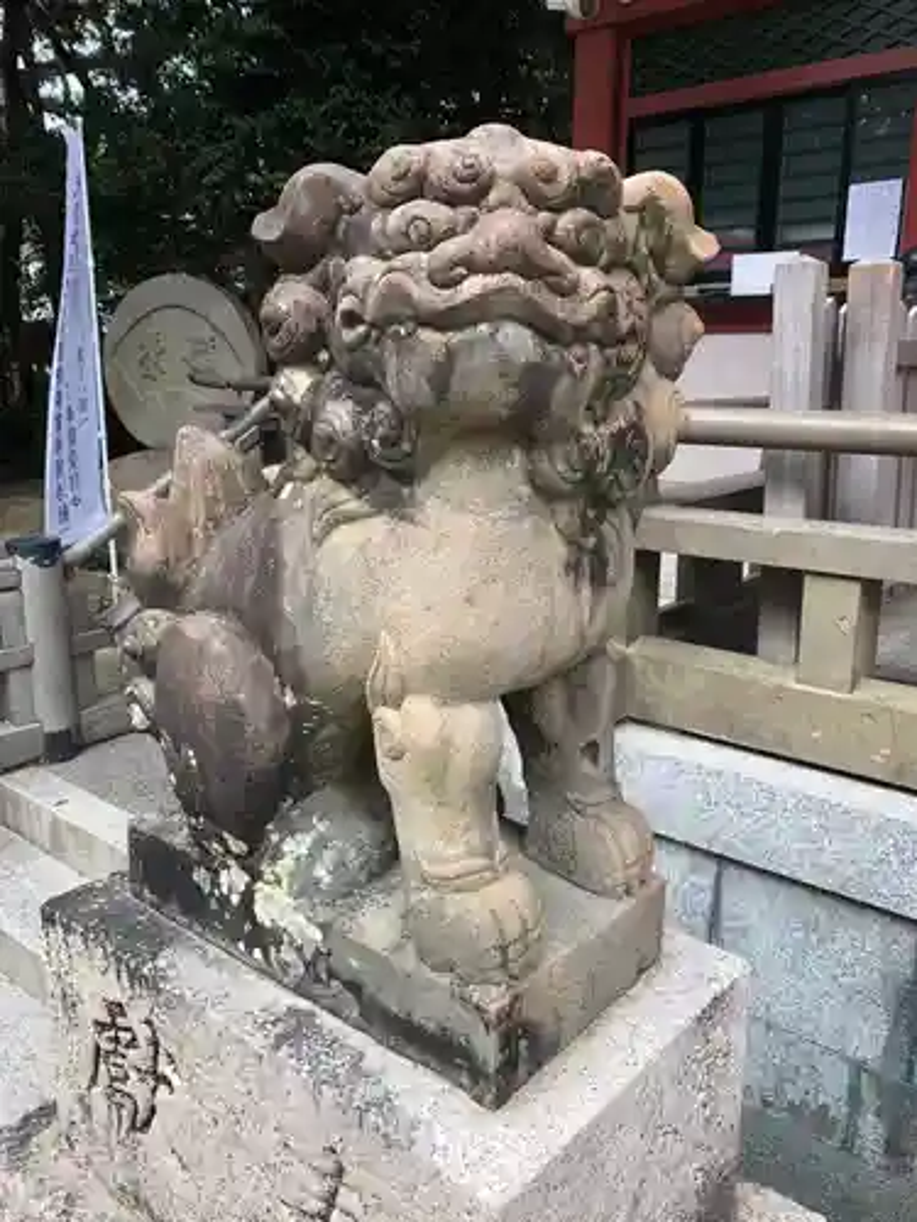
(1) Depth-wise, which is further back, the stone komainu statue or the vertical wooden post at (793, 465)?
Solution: The vertical wooden post.
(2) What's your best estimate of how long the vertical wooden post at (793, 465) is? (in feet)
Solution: 2.7 feet.
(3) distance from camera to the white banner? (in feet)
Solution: 15.4 feet.
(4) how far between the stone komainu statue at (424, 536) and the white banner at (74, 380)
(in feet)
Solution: 9.8 feet.
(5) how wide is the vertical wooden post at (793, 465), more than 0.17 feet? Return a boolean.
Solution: True
